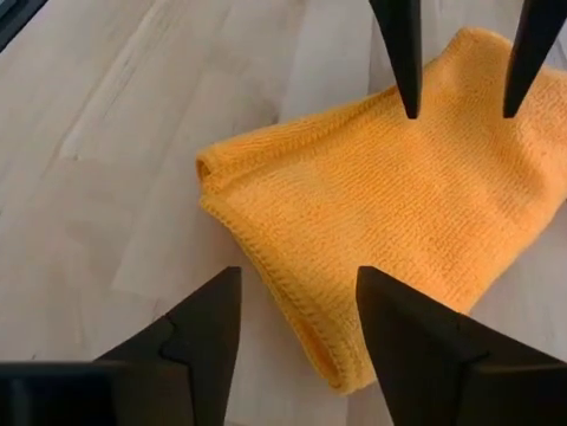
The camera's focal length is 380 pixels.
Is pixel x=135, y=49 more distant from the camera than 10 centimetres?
Yes.

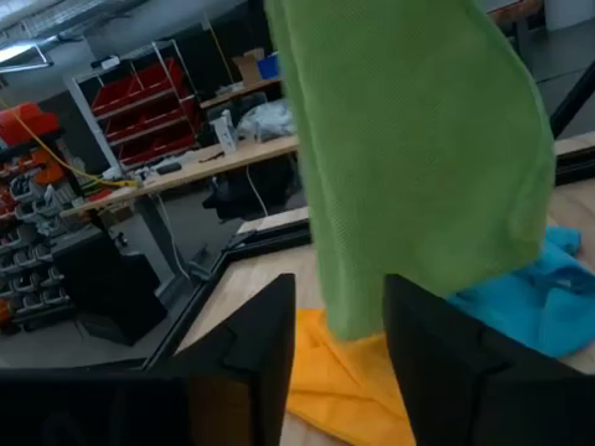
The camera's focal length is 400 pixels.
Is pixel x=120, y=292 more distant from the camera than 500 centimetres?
No.

